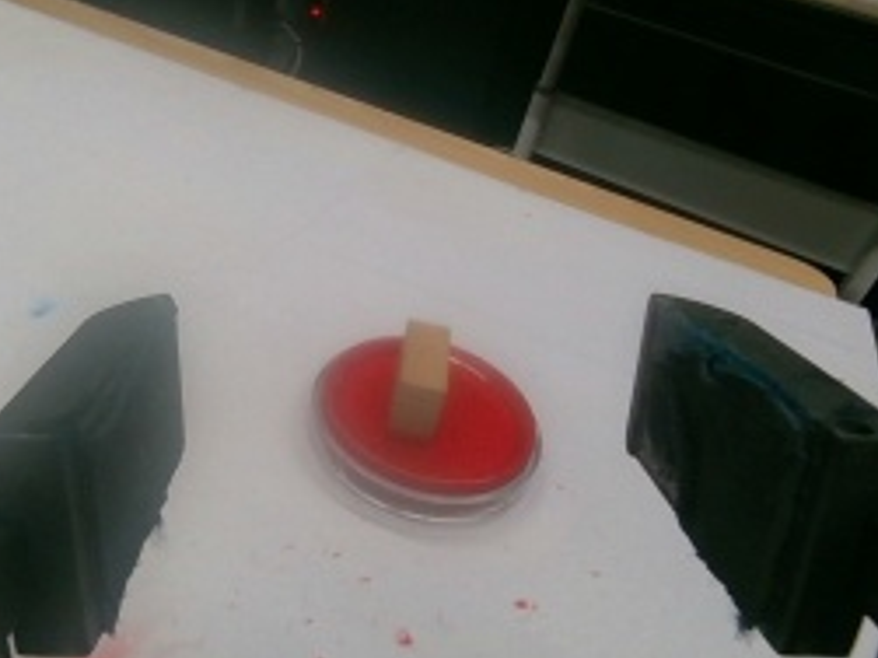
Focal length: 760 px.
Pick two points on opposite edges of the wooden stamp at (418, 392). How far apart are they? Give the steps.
Physical size ≈ 3.9 cm
Endpoints: (409, 436), (433, 326)
Size in the image = √((433 − 409)² + (436 − 326)²) = 113 px
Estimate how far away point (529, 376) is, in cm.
31.5
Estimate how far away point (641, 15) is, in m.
1.494
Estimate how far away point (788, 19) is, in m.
1.003
